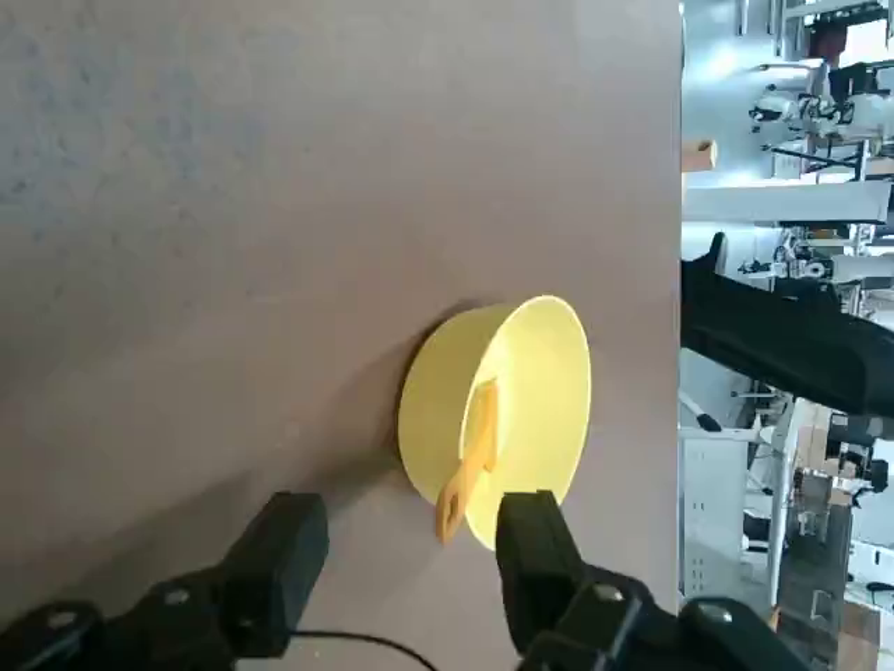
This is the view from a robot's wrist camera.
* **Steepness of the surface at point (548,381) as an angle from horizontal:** 74 degrees
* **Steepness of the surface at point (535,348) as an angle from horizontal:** 76 degrees
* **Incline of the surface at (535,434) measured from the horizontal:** 74 degrees
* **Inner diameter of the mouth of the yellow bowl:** 10.9 centimetres
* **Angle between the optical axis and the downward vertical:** 52 degrees
